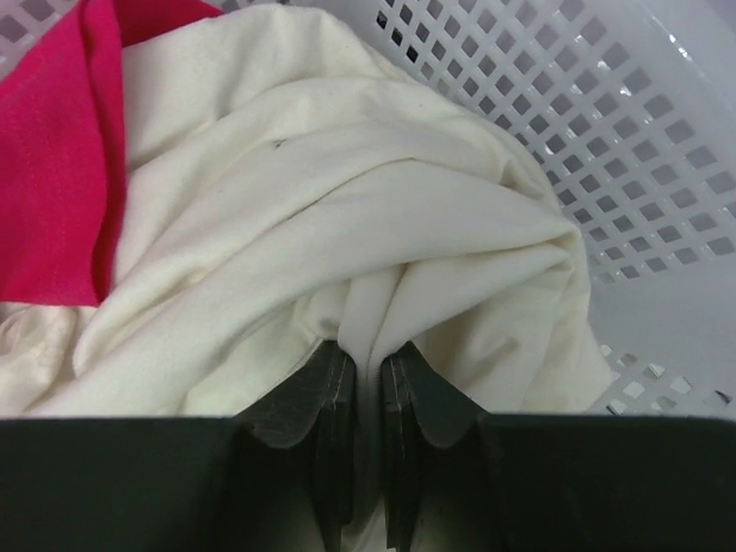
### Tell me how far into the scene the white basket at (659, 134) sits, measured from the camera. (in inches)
6 inches, roughly.

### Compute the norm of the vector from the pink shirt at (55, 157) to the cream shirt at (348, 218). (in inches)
I get 4 inches.

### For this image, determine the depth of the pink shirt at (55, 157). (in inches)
6 inches or so.

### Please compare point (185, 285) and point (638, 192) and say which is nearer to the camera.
That's point (185, 285).

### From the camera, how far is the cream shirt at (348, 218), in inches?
It's 5 inches away.

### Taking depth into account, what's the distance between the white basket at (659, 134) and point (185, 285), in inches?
Estimated: 6 inches.

